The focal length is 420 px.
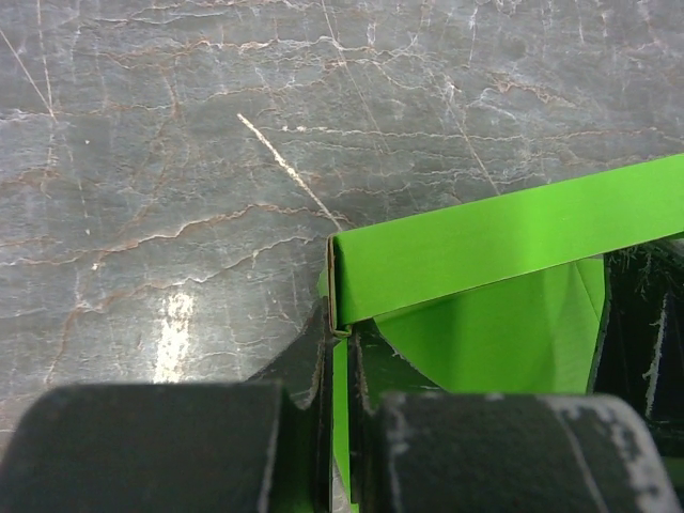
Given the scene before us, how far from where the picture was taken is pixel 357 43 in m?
0.198

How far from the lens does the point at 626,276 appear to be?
15.6 cm

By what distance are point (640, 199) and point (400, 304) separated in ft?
0.250

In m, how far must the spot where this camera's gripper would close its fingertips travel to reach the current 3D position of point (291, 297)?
0.039

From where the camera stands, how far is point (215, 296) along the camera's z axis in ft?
0.575

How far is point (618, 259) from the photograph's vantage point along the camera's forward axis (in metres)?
0.162

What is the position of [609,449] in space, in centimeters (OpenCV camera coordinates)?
(1.9, 1.4, 3.1)

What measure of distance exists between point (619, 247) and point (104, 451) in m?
0.126

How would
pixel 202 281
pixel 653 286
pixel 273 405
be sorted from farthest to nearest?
pixel 202 281 → pixel 653 286 → pixel 273 405

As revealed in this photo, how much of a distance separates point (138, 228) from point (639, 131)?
10.05 inches

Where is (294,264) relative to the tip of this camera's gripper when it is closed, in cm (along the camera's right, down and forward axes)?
(-2.1, -1.6, 3.3)

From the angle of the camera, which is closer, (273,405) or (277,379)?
(273,405)

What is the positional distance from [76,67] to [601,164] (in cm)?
25.2

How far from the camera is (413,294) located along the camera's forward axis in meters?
0.107

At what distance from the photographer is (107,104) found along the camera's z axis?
17.5 cm

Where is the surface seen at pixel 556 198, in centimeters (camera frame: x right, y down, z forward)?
(5.8, -1.7, 11.6)

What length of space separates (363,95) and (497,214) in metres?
0.110

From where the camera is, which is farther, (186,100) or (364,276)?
(186,100)

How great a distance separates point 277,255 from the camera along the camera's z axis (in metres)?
0.182

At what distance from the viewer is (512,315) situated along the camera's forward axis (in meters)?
0.194

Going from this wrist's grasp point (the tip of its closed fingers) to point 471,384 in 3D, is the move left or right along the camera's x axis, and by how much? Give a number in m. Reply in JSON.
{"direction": "right", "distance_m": 0.058}

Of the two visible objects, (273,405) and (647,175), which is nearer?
(273,405)

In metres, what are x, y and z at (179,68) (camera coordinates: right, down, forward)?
(-0.074, -0.082, 0.182)

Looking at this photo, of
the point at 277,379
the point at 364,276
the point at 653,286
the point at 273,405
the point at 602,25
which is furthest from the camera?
the point at 602,25

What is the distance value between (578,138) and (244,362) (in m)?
0.199

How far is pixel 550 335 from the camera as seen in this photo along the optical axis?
0.645ft

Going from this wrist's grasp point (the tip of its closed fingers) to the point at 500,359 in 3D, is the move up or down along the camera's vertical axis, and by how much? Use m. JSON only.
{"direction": "down", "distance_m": 0.027}
